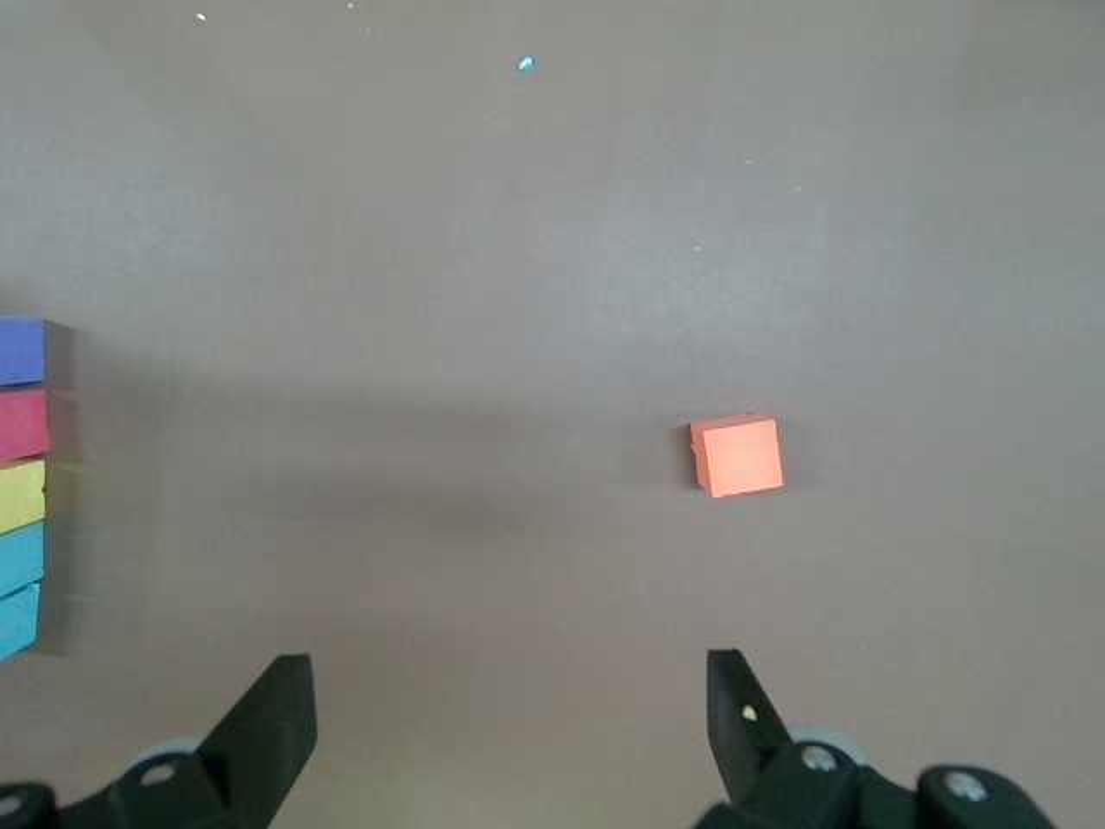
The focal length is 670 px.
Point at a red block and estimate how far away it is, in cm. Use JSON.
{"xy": [25, 432], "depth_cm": 60.7}
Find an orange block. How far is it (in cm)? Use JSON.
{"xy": [734, 448], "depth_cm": 56.3}
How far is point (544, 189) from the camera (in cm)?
59.5
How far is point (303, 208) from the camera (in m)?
0.602
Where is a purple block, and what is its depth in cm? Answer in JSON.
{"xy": [21, 332], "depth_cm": 59.6}
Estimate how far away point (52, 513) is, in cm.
64.7
